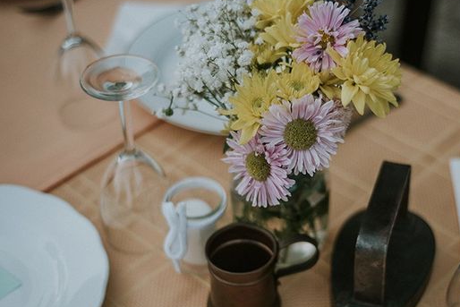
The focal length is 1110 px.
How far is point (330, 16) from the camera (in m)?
0.839
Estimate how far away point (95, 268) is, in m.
0.981
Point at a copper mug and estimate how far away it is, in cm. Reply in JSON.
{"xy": [248, 276], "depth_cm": 91.2}
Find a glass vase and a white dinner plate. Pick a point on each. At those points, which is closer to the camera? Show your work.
Glass vase: pixel (291, 214), depth ≈ 96.5 cm
White dinner plate: pixel (167, 64), depth ≈ 121.2 cm
Depths: 96.5 < 121.2
Closer: glass vase
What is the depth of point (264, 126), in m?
0.846
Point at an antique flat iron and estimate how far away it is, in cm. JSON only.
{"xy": [379, 264], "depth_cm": 92.3}
